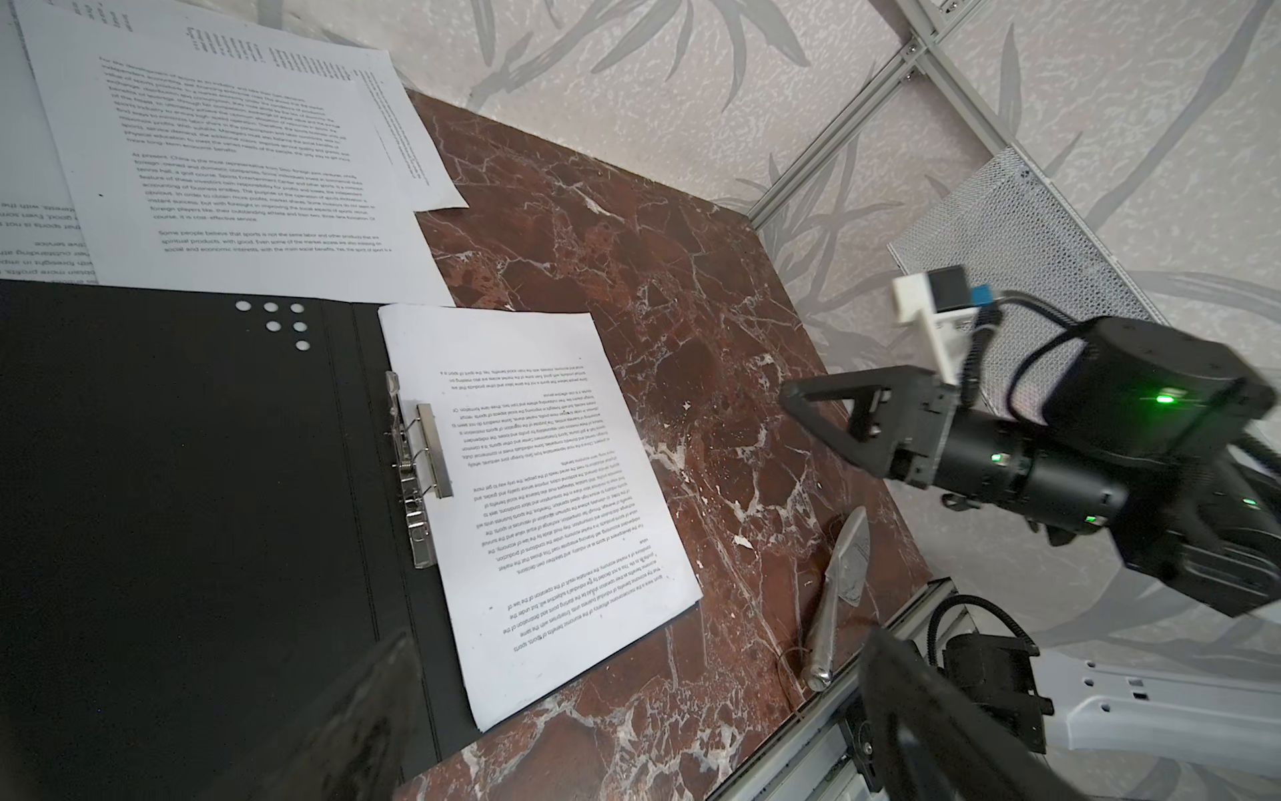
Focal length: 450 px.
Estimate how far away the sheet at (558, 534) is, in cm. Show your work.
Real span ≈ 29.8 cm
Edge pixels: (507, 312), (589, 667)
Apparent span = √((589 - 507)² + (667 - 312)²) = 364 px
Depth = focal length · real span / apparent span = 450 · 29.8 / 364 = 36.8 cm
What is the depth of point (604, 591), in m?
0.368
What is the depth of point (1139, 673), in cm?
37.5
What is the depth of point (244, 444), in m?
0.272
